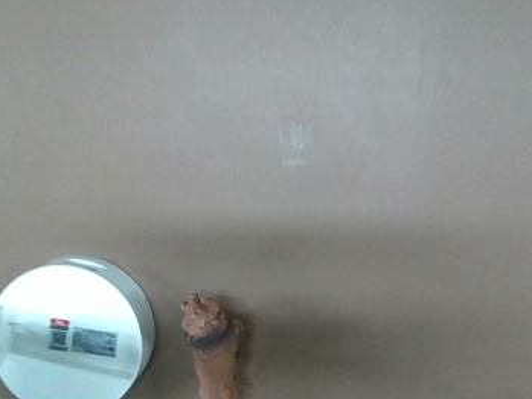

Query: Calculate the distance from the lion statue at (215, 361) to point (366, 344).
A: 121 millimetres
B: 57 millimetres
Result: A
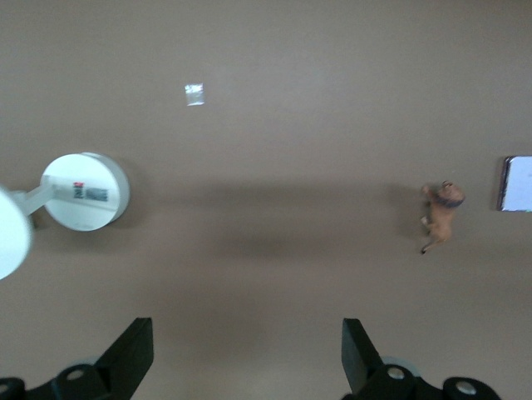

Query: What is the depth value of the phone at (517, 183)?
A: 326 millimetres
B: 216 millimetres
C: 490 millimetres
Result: C
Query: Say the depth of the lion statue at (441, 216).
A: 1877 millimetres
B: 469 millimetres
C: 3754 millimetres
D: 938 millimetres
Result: B
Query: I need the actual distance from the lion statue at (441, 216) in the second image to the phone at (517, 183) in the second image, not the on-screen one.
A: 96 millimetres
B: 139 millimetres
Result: B
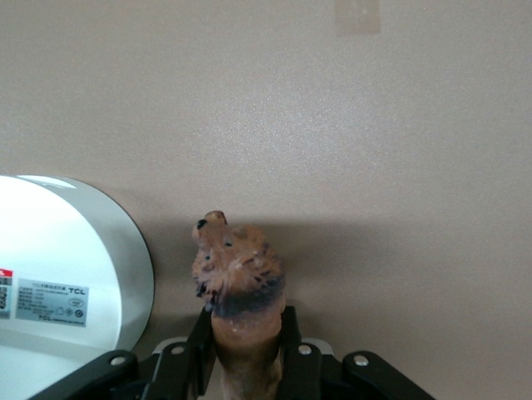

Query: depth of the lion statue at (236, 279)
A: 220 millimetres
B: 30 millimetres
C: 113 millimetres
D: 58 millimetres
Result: C
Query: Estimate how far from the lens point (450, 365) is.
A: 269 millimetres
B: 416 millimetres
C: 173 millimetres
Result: C
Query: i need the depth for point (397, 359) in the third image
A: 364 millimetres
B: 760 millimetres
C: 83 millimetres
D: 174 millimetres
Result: D
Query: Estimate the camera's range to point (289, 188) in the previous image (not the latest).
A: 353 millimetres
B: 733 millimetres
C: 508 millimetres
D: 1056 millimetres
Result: C
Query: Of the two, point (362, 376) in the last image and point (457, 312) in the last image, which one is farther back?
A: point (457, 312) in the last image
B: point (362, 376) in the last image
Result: A
